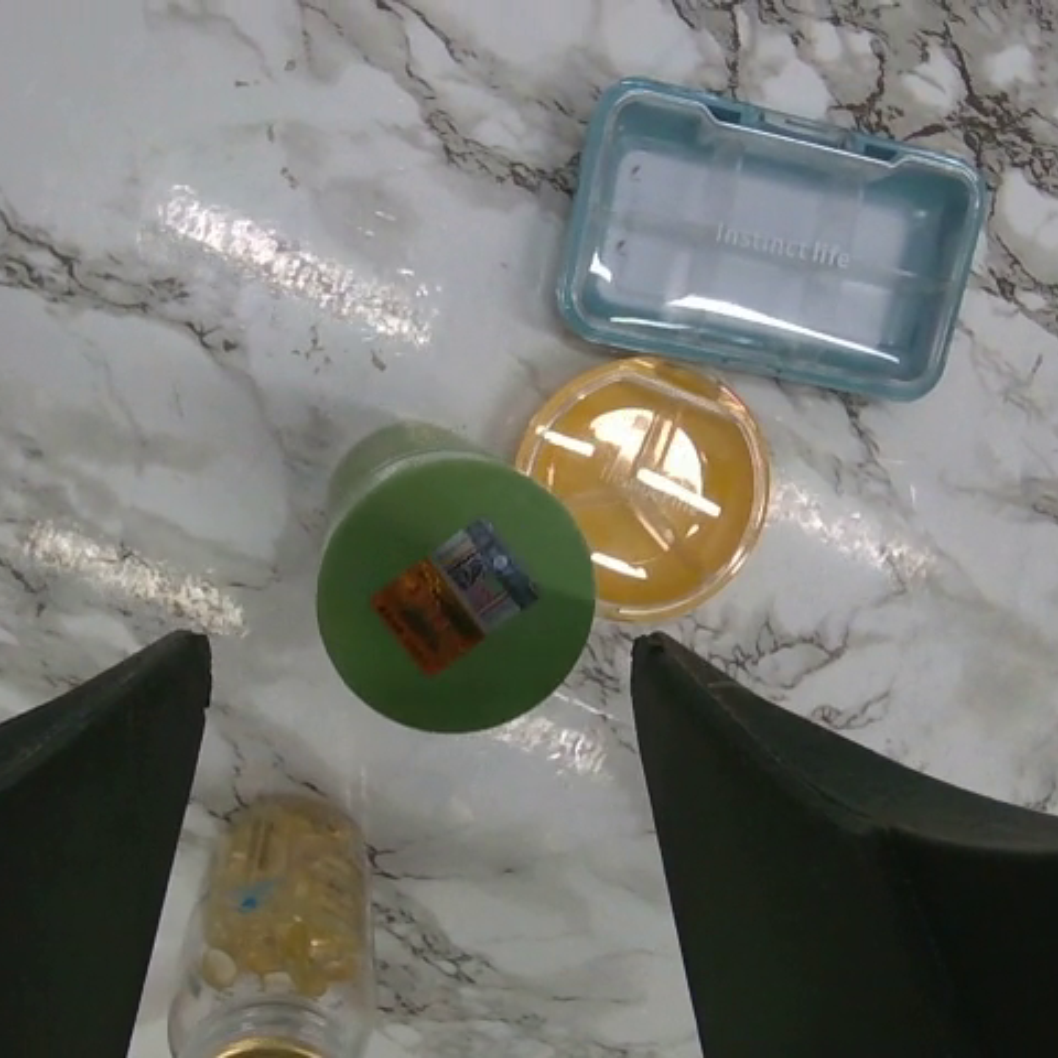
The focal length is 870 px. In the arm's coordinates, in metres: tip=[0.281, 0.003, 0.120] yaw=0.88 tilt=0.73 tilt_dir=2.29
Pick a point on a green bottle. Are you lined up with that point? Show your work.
Green bottle: pixel (457, 605)
Going straight down, the gripper lands at: (418, 647)
Gap right in the picture ~ 0.006 m
Gap up in the picture ~ 0.007 m
Picture right, in the arm's axes = (cos(yaw), sin(yaw)) = (cos(0.88), sin(0.88)) = (0.637, 0.771)
Picture up, in the arm's axes = (-sin(yaw), cos(yaw)) = (-0.771, 0.637)
Move = gap right * picture right + gap up * picture up = 0.006 * (0.637, 0.771) + 0.007 * (-0.771, 0.637) = (-0.002, 0.009) m
New position = tip + move = (0.281, 0.003) + (-0.002, 0.009) = (0.279, 0.012) m
Distance to move = sqrt((-0.002)**2 + 0.009**2) = 0.009 m
Lined up (within 0.02 m)? 0.009 < 0.02, so yes
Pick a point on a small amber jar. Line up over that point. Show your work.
Small amber jar: pixel (276, 986)
Going straight down, the gripper lands at: (418, 647)
Gap right in the picture ~ -0.030 m
Gap up in the picture ~ -0.087 m
Picture right, in the arm's axes = (cos(yaw), sin(yaw)) = (cos(0.88), sin(0.88)) = (0.637, 0.771)
Picture up, in the arm's axes = (-sin(yaw), cos(yaw)) = (-0.771, 0.637)
Move = gap right * picture right + gap up * picture up = -0.030 * (0.637, 0.771) + (-0.087) * (-0.771, 0.637) = (0.048, -0.079) m
New position = tip + move = (0.281, 0.003) + (0.048, -0.079) = (0.329, -0.076) m
Distance to move = sqrt(0.048**2 + (-0.079)**2) = 0.092 m
Already lined up (within 0.02 m)? 0.092 >= 0.02, so no
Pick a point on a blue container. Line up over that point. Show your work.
Blue container: pixel (754, 241)
Going straight down, the gripper lands at: (418, 647)
Gap right in the picture ~ 0.105 m
Gap up in the picture ~ 0.086 m
Picture right, in the arm's axes = (cos(yaw), sin(yaw)) = (cos(0.88), sin(0.88)) = (0.637, 0.771)
Picture up, in the arm's axes = (-sin(yaw), cos(yaw)) = (-0.771, 0.637)
Move = gap right * picture right + gap up * picture up = 0.105 * (0.637, 0.771) + 0.086 * (-0.771, 0.637) = (0.001, 0.136) m
New position = tip + move = (0.281, 0.003) + (0.001, 0.136) = (0.282, 0.139) m
Distance to move = sqrt(0.001**2 + 0.136**2) = 0.136 m
Already lined up (within 0.02 m)? 0.136 >= 0.02, so no
